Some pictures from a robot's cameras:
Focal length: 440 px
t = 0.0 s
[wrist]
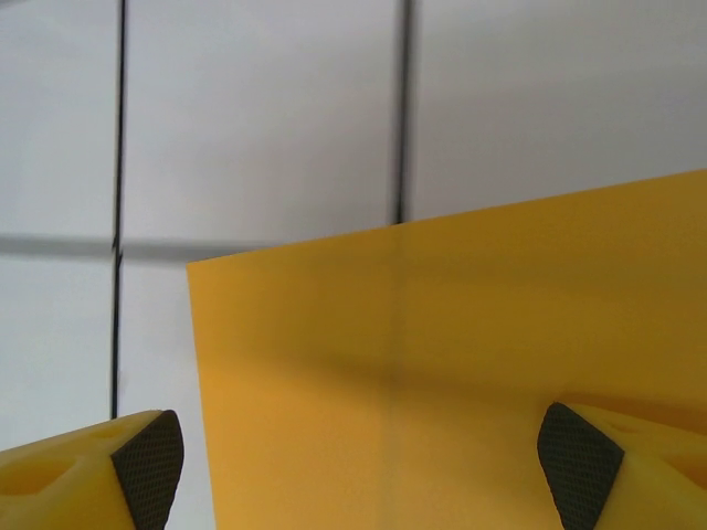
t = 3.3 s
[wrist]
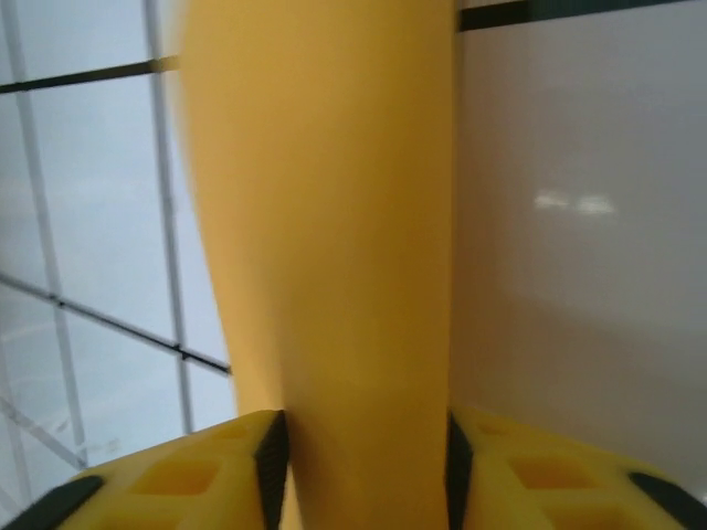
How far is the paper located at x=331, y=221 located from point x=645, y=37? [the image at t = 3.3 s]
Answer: Just about 0.065 m.
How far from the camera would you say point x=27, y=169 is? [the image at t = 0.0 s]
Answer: Somewhere near 0.166 m.
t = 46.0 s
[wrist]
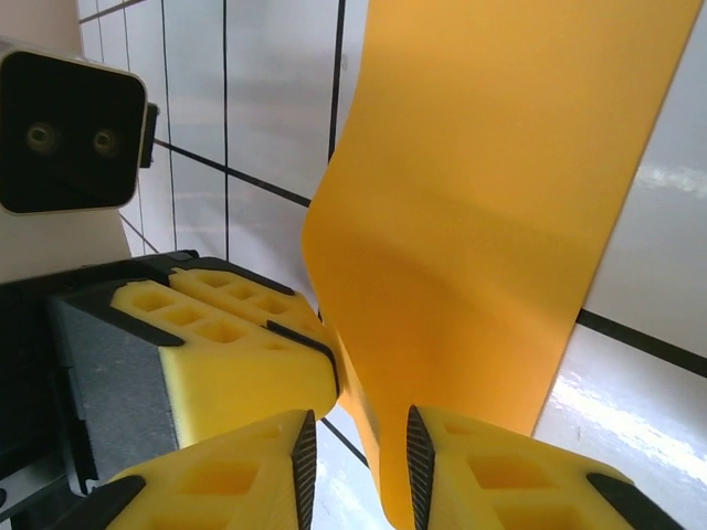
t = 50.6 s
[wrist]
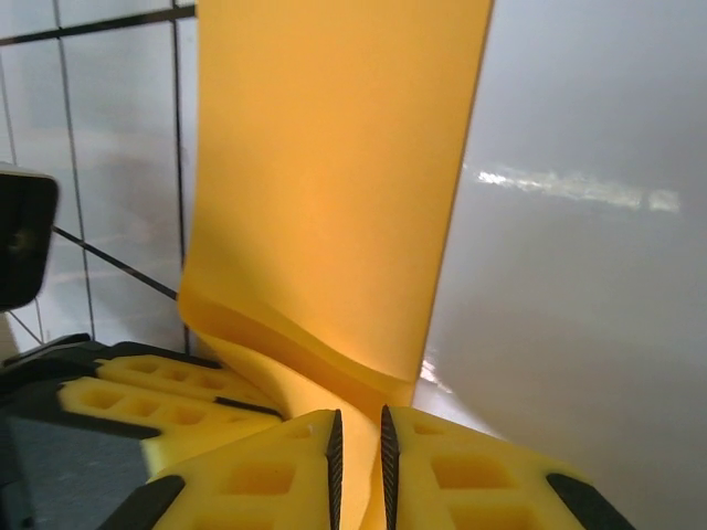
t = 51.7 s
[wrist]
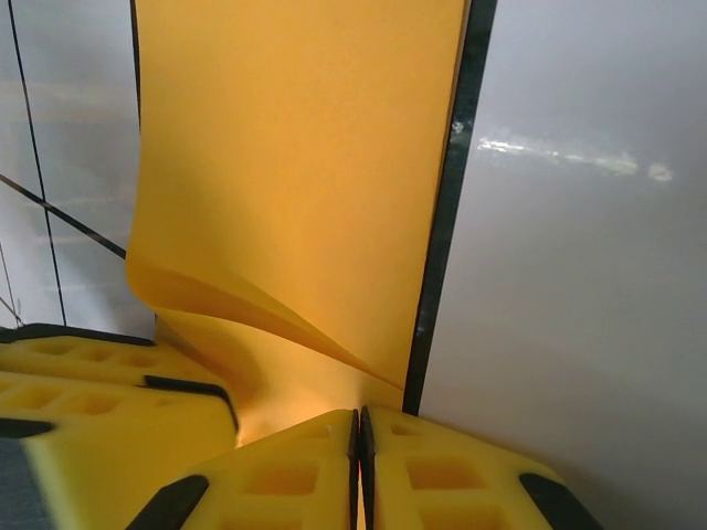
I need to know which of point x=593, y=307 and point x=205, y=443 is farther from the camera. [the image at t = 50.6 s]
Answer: The more distant is point x=205, y=443.
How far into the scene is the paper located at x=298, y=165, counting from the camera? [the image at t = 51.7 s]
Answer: 0.089 m, roughly.
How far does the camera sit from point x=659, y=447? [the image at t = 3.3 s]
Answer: About 0.083 m.
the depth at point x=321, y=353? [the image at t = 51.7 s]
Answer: 0.099 m or so.
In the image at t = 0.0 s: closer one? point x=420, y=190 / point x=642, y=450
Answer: Looks like point x=642, y=450.
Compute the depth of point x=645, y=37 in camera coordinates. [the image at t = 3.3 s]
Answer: Around 0.071 m.
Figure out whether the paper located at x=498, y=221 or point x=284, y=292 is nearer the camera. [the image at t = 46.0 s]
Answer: The paper located at x=498, y=221 is closer.
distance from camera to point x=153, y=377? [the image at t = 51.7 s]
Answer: It's roughly 0.109 m from the lens.
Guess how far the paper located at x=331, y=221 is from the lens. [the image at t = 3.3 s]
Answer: Its depth is about 0.096 m.
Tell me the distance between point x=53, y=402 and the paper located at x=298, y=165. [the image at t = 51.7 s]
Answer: Somewhere around 0.073 m.
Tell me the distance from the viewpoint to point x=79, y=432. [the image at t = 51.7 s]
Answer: Roughly 0.084 m from the viewpoint.
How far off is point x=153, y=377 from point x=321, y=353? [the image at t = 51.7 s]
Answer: It comes to 0.045 m.
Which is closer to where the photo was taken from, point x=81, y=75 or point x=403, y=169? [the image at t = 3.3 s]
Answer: Point x=403, y=169, it seems.
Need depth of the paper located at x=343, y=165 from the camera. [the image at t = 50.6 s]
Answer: It's about 0.107 m away.
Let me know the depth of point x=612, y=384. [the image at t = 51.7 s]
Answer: 0.061 m.
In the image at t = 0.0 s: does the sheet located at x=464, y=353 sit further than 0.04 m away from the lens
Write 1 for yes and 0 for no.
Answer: 1
